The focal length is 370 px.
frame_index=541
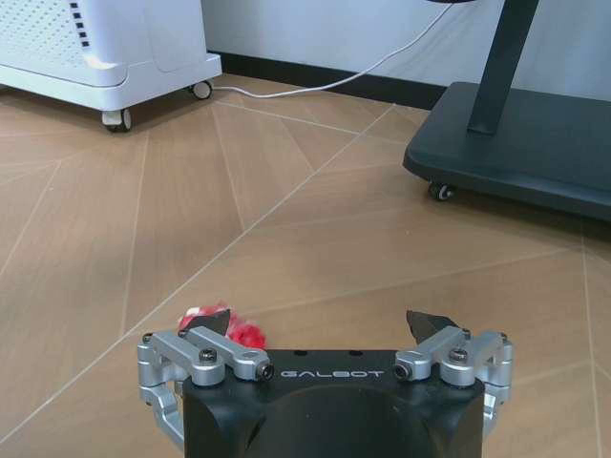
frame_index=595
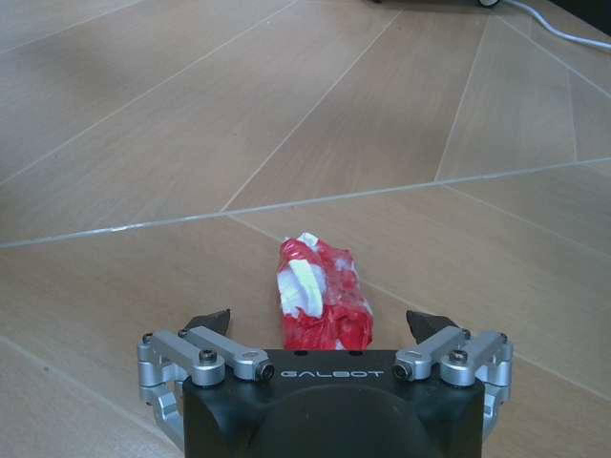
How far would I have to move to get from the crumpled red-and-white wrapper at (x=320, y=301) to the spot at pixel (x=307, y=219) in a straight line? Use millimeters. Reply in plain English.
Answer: Between the crumpled red-and-white wrapper at (x=320, y=301) and the spot at pixel (x=307, y=219), the distance is 96mm.
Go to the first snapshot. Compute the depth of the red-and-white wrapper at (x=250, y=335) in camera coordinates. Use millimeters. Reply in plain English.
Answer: Measured from the camera, the red-and-white wrapper at (x=250, y=335) is 325mm away.
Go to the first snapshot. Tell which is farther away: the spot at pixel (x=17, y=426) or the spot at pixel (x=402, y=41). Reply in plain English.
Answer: Between the spot at pixel (x=402, y=41) and the spot at pixel (x=17, y=426), the one that lies farther from the camera is the spot at pixel (x=402, y=41).
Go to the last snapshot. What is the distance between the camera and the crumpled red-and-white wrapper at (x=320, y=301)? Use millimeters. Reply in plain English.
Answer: The crumpled red-and-white wrapper at (x=320, y=301) sits 205mm from the camera.
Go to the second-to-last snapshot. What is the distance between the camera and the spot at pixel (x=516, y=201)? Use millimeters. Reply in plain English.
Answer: Seen from the camera, the spot at pixel (x=516, y=201) lies at a depth of 568mm.
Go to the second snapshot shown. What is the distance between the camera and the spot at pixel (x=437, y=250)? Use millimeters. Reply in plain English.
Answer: The camera sees the spot at pixel (x=437, y=250) at a depth of 292mm.
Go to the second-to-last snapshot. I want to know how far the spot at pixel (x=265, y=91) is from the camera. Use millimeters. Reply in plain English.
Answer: From where the picture was taken, the spot at pixel (x=265, y=91) is about 999mm away.
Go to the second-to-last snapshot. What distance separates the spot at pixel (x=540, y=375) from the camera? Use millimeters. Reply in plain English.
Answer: In camera coordinates, the spot at pixel (x=540, y=375) has a depth of 332mm.
